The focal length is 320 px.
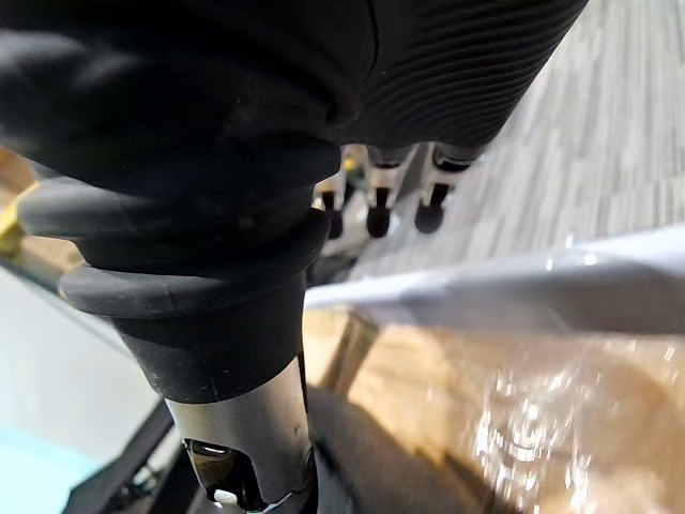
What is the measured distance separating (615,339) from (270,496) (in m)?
0.100

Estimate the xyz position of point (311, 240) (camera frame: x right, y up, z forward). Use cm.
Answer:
(-0.5, 0.6, 6.2)

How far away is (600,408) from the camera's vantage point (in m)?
0.085

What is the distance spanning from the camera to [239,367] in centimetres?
6.3

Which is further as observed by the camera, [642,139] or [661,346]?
[642,139]

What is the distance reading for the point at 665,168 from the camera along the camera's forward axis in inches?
25.29

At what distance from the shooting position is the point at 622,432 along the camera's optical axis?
0.258 ft

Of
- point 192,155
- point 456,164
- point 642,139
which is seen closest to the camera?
point 192,155

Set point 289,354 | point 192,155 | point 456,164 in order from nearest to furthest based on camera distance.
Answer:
point 192,155
point 289,354
point 456,164

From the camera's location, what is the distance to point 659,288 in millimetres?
75

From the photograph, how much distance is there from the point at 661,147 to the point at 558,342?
89.1cm

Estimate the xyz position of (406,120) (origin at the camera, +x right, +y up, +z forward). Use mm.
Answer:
(16, 34, 74)

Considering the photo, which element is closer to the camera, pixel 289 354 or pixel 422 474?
pixel 289 354

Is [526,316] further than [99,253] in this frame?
Yes

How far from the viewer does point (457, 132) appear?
0.078 metres

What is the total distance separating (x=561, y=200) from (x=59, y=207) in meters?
0.979

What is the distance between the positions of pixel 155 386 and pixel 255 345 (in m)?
0.023

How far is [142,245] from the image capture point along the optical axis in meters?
0.051

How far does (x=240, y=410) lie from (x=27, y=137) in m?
0.057

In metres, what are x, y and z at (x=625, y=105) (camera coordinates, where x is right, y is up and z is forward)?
(0.738, 0.422, 0.820)

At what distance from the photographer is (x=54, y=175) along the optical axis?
4.7 cm

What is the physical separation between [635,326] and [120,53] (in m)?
0.120

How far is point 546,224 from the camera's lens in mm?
800
